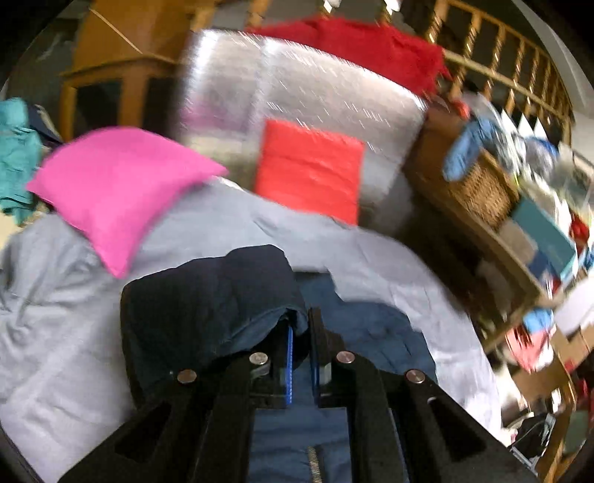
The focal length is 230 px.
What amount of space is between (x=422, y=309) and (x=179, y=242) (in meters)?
0.603

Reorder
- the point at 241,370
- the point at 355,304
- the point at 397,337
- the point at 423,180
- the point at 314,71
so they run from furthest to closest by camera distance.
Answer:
the point at 423,180, the point at 314,71, the point at 355,304, the point at 397,337, the point at 241,370

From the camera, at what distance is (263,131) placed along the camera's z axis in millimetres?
803

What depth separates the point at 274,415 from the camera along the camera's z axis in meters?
0.232

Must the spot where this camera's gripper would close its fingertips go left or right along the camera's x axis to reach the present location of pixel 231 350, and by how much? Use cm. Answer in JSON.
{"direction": "left", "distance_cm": 2.5}

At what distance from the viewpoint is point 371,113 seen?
2.510 feet

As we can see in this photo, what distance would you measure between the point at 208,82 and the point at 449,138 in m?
0.895

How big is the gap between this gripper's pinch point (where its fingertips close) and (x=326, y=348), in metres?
0.051

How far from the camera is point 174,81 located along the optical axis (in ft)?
1.942

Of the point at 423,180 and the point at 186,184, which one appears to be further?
the point at 423,180

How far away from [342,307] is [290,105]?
0.760m

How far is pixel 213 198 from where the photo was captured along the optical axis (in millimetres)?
522

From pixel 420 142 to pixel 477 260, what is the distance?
0.588 m

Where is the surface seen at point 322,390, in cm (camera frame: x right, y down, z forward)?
(0.8, 4.4, 6.4)

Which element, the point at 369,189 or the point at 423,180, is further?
the point at 369,189

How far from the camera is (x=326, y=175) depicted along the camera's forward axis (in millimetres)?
788

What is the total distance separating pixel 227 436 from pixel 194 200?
0.531 meters

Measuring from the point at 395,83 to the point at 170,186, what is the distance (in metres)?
0.910

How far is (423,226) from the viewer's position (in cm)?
111.7

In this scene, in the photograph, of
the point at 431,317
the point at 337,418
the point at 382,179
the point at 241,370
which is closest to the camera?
the point at 241,370

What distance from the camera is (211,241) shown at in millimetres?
473

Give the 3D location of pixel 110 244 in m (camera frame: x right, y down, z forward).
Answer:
(-0.309, -0.018, 0.286)

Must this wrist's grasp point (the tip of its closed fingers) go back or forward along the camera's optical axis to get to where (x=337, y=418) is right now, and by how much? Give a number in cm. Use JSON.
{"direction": "forward", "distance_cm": 11.5}

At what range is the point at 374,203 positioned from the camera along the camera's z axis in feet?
3.404

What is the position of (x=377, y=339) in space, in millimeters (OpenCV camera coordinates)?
(140, 145, 358)

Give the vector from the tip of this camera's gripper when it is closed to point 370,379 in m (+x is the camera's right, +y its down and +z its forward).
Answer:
(0.024, 0.004, -0.068)

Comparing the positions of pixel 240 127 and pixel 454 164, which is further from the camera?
pixel 240 127
